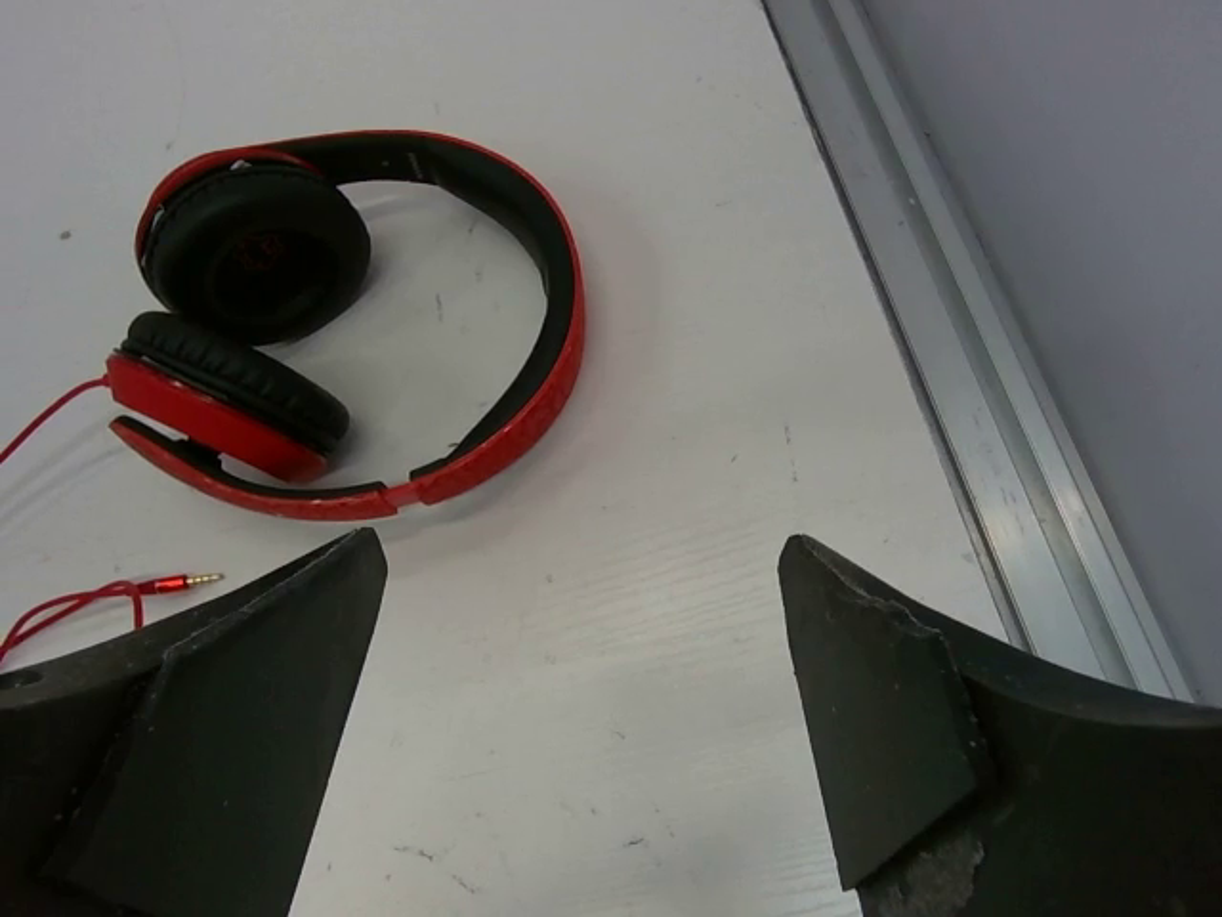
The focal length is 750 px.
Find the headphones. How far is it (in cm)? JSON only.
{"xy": [252, 247], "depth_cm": 31.5}
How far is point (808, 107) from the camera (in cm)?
35.5
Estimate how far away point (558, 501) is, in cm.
31.1
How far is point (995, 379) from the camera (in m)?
0.308
